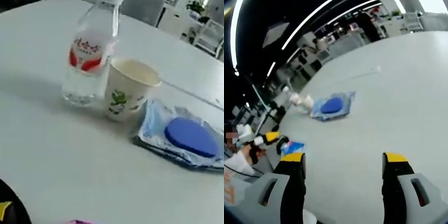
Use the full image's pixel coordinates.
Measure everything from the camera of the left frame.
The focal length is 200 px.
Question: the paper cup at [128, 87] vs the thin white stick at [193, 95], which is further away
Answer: The more distant is the thin white stick.

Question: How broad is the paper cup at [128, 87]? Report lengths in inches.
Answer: It's about 2.4 inches across.

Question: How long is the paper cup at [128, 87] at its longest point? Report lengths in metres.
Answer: It's about 0.090 metres long.

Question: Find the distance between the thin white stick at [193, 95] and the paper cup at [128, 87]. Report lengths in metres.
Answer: roughly 0.290 metres

